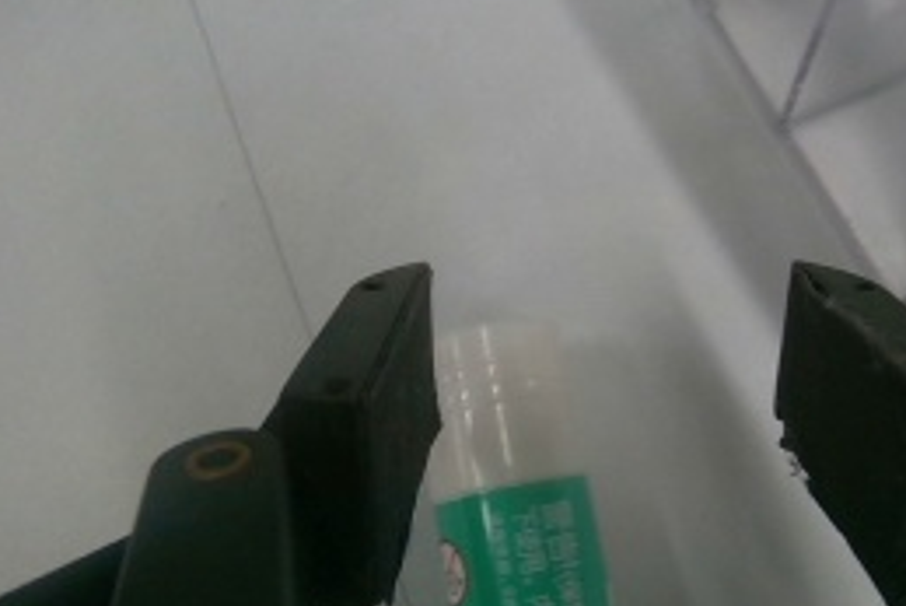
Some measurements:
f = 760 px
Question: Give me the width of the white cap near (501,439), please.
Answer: ~0.7 inches.

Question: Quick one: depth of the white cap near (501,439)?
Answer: ~4.5 inches.

